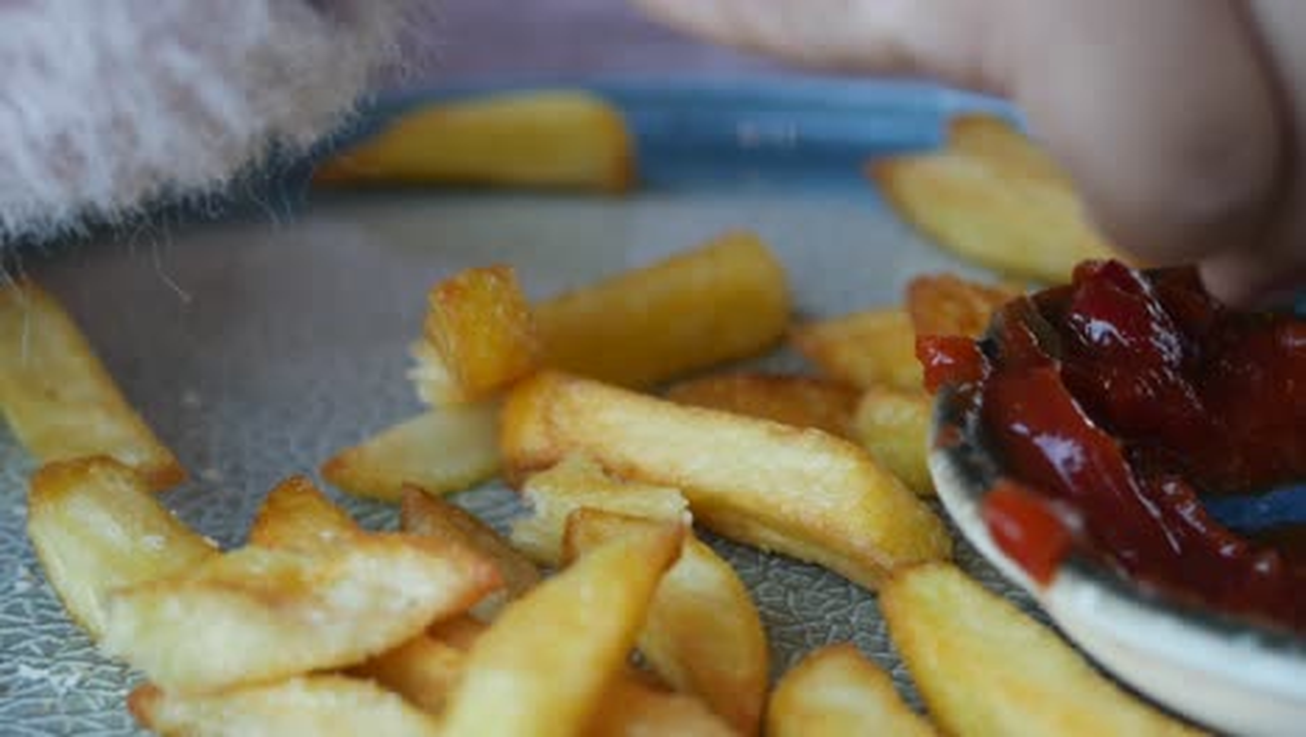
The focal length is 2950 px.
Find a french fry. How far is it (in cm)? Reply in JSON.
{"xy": [729, 473], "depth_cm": 37.3}
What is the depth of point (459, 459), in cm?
40.2
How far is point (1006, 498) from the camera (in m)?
0.324
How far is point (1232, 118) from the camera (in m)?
0.319
